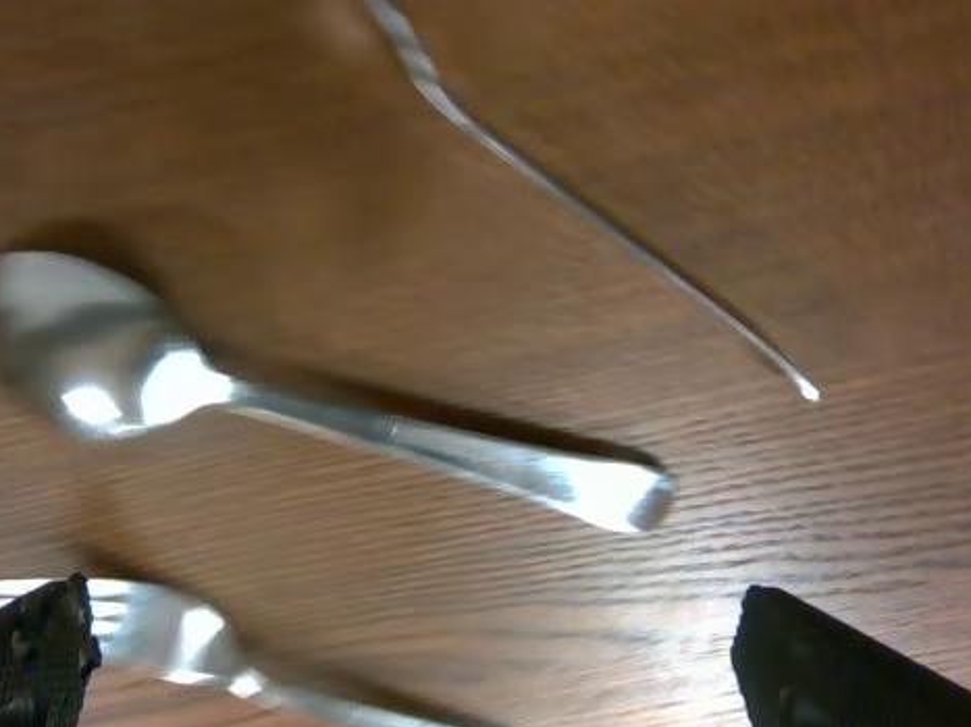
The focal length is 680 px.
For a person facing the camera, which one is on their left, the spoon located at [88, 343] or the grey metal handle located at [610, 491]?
the grey metal handle

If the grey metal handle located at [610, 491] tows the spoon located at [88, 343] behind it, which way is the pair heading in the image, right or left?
right

